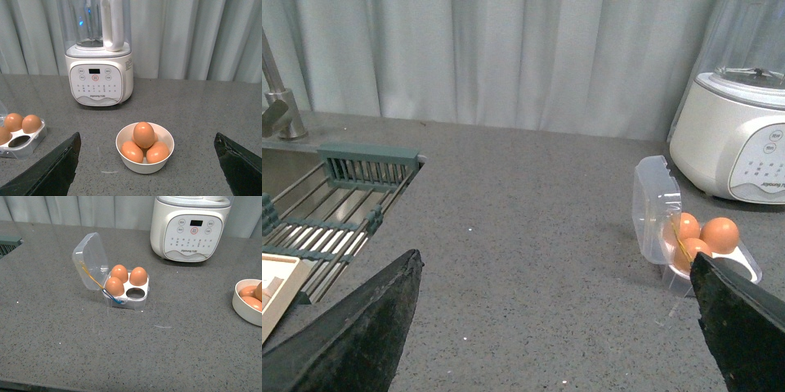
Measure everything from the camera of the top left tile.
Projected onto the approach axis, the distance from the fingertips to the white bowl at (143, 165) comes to 12 cm.
